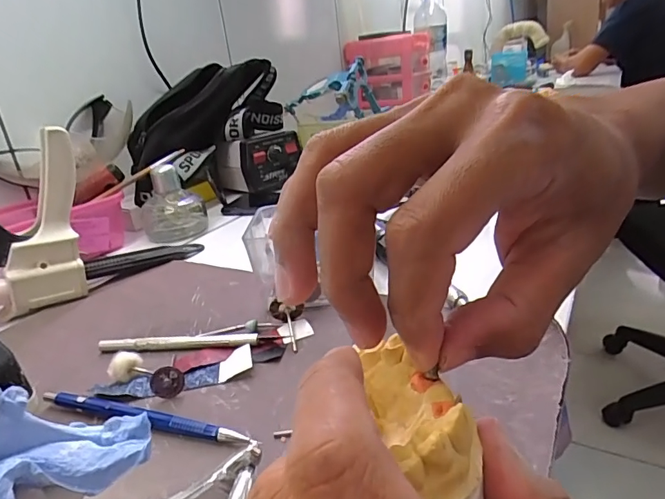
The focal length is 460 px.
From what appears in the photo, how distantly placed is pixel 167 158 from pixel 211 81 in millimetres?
165

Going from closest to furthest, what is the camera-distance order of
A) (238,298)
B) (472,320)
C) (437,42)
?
(472,320) → (238,298) → (437,42)

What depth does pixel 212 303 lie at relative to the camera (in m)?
0.374

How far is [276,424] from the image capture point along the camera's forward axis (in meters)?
0.240

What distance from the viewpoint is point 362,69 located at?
76.1 cm

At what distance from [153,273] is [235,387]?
218 mm

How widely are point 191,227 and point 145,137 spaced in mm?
130

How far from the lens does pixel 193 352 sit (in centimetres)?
30.2

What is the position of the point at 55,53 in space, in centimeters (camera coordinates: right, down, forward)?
(-35.8, -25.3, 59.6)

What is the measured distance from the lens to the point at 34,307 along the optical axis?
1.288ft

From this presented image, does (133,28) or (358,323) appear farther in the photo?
(133,28)

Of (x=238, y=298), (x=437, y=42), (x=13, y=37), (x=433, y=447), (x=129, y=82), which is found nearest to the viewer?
(x=433, y=447)

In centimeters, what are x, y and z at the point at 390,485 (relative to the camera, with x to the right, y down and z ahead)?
(1.0, 4.0, 7.8)

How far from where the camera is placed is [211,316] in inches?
14.05

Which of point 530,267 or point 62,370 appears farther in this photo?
point 62,370

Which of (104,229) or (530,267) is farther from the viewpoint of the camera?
(104,229)

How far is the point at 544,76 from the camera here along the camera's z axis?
212.7cm

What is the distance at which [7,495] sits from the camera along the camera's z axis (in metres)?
0.136

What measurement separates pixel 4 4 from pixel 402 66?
81.3 cm

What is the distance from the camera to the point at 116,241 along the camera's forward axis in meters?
0.552

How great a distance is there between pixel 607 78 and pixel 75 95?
1.976 m

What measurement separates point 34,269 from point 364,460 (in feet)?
1.316

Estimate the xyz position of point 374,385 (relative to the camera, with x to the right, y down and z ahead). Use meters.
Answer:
(0.014, 0.045, 0.154)
